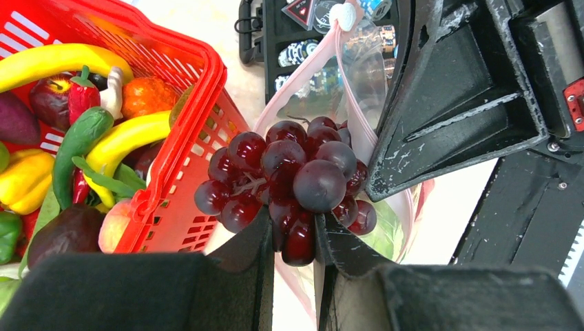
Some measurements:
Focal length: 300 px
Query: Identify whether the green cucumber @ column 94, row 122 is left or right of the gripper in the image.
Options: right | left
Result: left
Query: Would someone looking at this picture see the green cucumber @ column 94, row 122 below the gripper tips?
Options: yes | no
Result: no
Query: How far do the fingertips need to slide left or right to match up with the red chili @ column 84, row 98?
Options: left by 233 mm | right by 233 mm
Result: left by 233 mm
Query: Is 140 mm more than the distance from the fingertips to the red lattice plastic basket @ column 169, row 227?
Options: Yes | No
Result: No
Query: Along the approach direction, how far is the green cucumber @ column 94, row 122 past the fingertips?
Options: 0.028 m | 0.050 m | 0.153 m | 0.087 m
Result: 0.153 m
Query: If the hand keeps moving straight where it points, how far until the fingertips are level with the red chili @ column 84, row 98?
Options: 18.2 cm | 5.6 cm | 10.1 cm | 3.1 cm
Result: 18.2 cm
